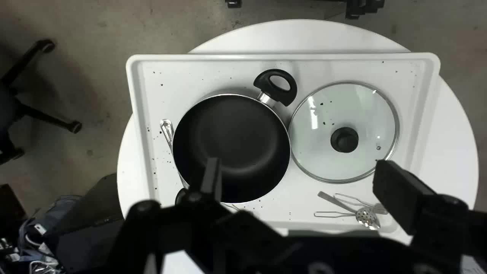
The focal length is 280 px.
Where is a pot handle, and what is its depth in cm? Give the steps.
Position in the image: (265, 84)
Opposite edges: (261, 73), (295, 97)
Span in the image = sqrt((295 - 261)**2 + (97 - 73)**2) = 42 px
Real span ~ 8.1 cm
Distance = focal length * real span / span in the image = 280 * 8.1 / 42 = 54.0 cm
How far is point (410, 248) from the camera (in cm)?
8.0
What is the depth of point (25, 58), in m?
1.339
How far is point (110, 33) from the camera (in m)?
1.383
